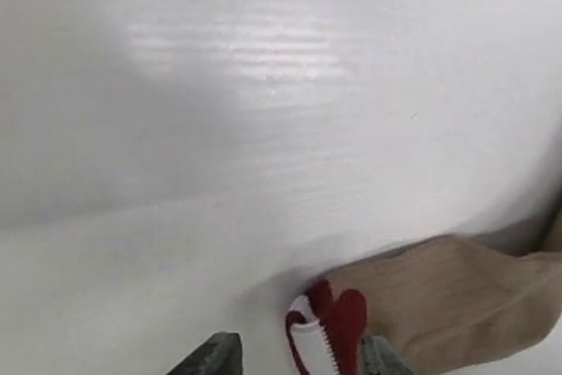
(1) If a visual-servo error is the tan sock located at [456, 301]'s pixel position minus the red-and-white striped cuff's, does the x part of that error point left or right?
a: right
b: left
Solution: a: right
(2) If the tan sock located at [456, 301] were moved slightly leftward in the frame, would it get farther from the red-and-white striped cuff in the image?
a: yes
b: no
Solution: b: no
